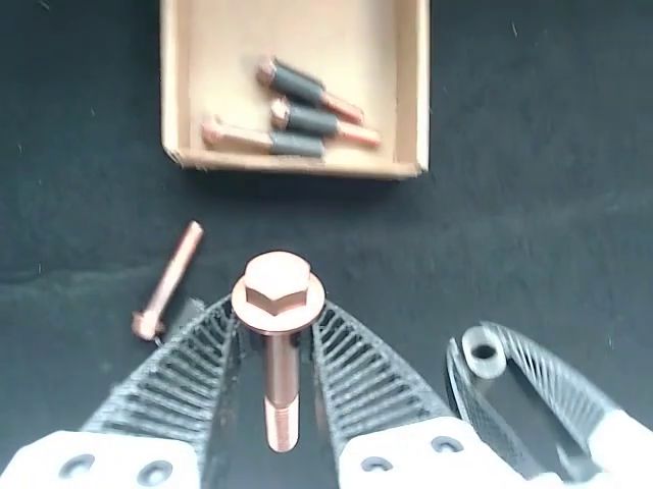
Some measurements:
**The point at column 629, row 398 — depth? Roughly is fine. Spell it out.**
thirty-four centimetres

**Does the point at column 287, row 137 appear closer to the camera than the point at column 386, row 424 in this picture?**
no

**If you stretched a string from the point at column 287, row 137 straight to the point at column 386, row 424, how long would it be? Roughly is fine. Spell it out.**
twenty-three centimetres

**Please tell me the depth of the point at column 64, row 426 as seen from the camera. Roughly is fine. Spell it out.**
twenty-eight centimetres

